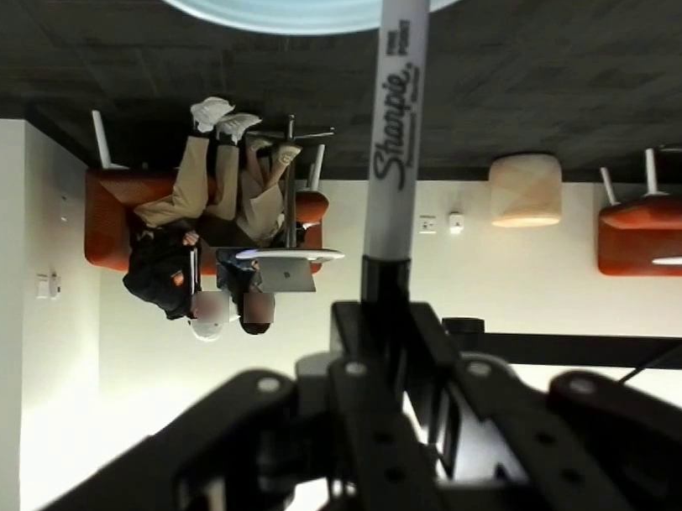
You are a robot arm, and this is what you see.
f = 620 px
Q: Now determine: the spot at pixel column 2, row 402 or the spot at pixel column 265, row 292, which is farther from the camera? Reply in plain English.
A: In this photo, of the spot at pixel column 2, row 402 and the spot at pixel column 265, row 292, the more distant one is the spot at pixel column 265, row 292.
Q: whats closer to the camera the red seat at column 109, row 222 or the spot at pixel column 285, row 295
Reply in plain English. Write "can't see it" for anything that's not in the picture.
A: The nearer to the camera, of the red seat at column 109, row 222 and the spot at pixel column 285, row 295, is the red seat at column 109, row 222.
